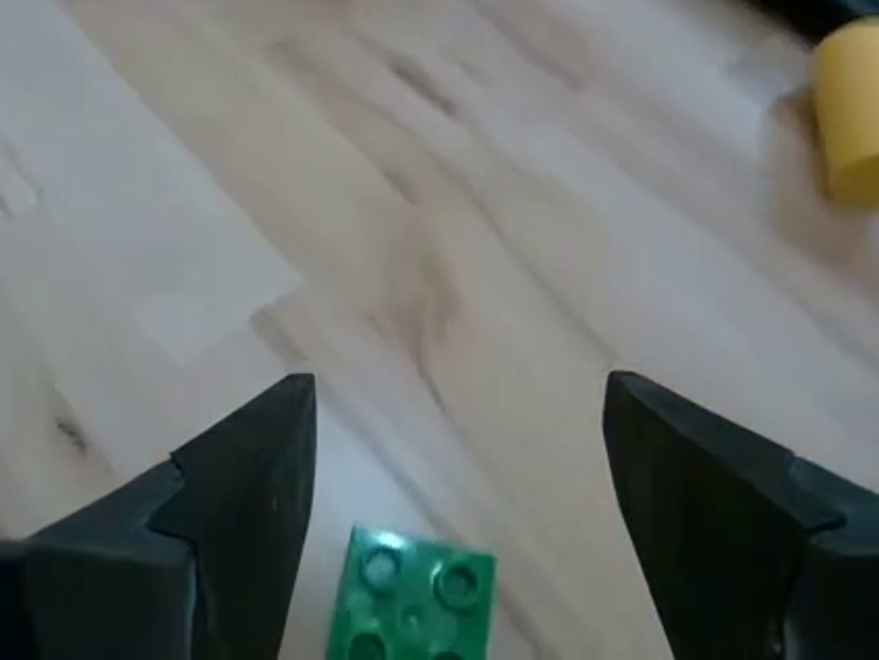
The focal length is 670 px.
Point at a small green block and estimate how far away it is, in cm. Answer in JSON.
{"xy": [417, 584], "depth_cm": 13.9}
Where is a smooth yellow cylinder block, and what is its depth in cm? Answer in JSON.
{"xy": [869, 96], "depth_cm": 22.2}
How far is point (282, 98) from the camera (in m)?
0.232
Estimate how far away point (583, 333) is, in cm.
19.5
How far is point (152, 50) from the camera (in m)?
0.238
